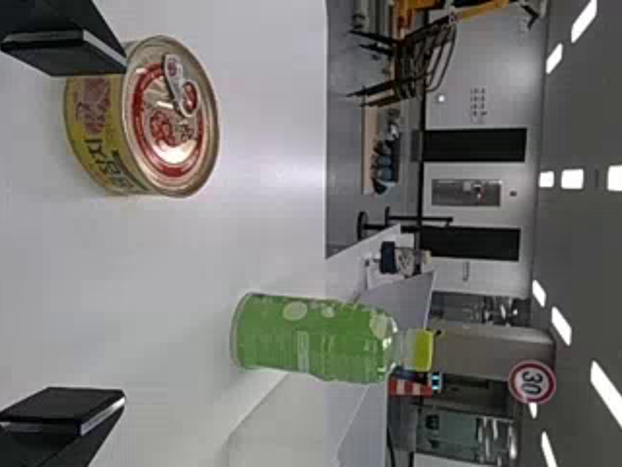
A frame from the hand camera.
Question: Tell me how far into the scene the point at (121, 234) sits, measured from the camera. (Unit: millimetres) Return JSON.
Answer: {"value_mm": 226}

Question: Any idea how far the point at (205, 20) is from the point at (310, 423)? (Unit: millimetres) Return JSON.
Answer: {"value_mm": 322}

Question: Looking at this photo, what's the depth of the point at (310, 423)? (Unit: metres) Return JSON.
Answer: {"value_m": 0.355}

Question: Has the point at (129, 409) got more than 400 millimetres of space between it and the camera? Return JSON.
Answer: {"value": false}

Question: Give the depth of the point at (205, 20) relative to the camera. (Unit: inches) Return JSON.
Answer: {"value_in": 11.4}

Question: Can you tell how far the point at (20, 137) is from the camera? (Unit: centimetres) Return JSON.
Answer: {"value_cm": 17.2}

